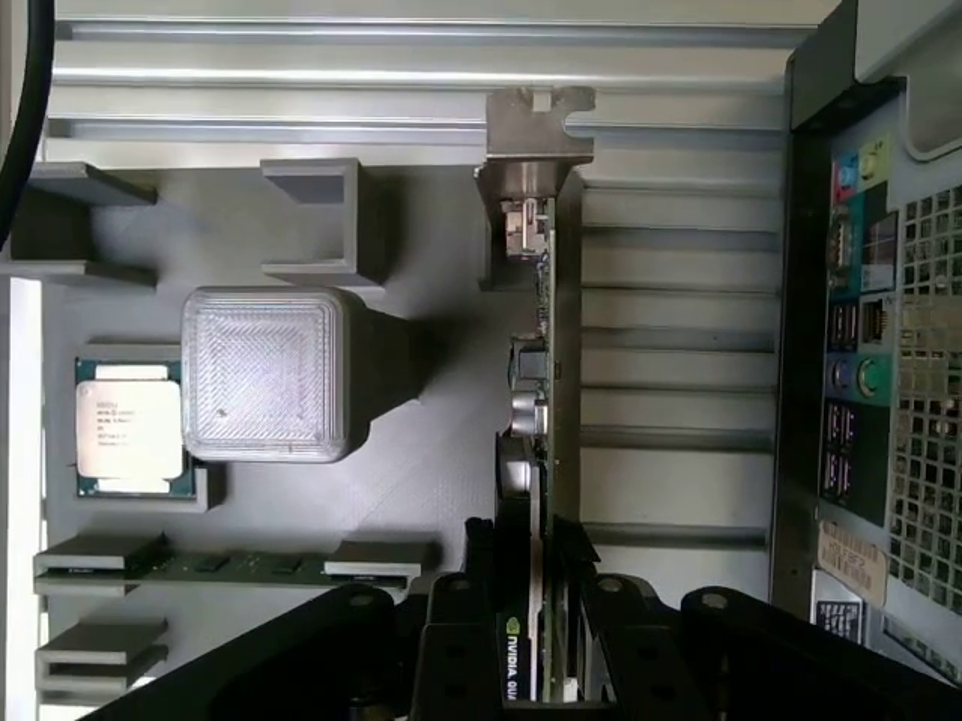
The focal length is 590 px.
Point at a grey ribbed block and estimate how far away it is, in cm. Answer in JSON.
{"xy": [271, 376], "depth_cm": 9.4}
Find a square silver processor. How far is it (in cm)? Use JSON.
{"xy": [131, 428], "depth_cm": 22.8}
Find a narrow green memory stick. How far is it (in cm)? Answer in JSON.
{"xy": [226, 568], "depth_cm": 22.5}
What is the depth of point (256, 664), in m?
0.082
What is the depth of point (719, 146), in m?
0.228
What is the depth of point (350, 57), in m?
0.236
